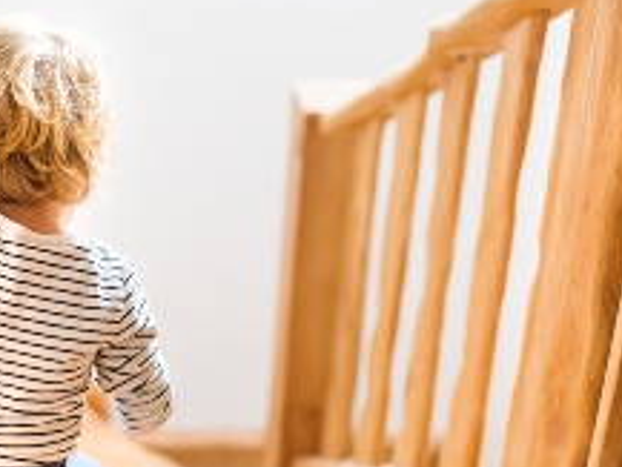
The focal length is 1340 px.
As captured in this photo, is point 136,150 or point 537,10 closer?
point 537,10

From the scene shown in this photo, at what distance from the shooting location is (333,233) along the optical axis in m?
3.02

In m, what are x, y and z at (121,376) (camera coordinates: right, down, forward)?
(-0.21, 0.16, 1.48)

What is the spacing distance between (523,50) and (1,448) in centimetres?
98

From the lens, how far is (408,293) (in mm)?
4316

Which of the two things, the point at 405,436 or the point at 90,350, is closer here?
the point at 90,350

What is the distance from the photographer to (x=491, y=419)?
458 centimetres

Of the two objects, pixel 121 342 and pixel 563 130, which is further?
pixel 563 130

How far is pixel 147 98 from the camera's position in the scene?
13.2ft

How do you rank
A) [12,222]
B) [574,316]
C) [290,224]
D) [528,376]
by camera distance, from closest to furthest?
[12,222] → [574,316] → [528,376] → [290,224]

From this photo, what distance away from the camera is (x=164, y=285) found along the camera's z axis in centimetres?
430

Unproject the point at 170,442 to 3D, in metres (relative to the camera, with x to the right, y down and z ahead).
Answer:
(-0.46, 0.69, 4.36)

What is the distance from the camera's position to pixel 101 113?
1.40 m

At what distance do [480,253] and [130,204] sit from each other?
2.15 metres

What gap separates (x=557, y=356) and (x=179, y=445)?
111 inches

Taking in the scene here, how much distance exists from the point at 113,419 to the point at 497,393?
4.17 feet

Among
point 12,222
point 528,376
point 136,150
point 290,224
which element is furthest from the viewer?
point 136,150

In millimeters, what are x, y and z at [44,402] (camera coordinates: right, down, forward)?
(-289, 184, 1434)

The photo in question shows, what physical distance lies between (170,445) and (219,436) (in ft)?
0.57

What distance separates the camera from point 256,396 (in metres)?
4.50

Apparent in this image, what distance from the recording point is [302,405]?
3232mm

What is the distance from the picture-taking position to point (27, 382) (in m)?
1.41

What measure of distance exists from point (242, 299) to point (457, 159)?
2160 mm
